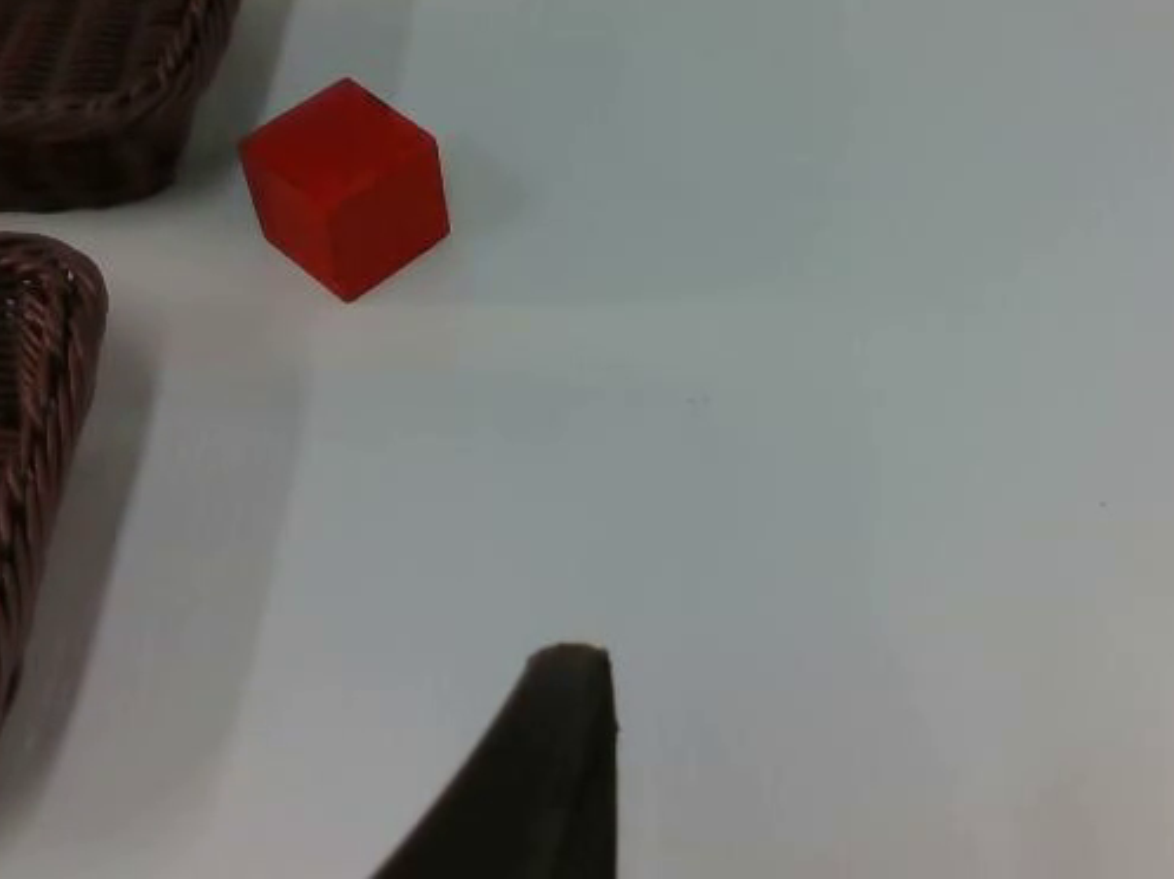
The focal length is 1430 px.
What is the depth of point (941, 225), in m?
0.542
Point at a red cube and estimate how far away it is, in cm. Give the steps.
Location: (343, 173)
Edge pixels: (296, 107), (402, 266)
Size in the image = sqrt((402 - 296)^2 + (266 - 107)^2) = 191 px
True size ≈ 6.6 cm
Depth = focal length * true size / size in the image = 1430 * 6.6 / 191 = 49.4 cm
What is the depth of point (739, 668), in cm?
42.3
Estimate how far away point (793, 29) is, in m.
0.618
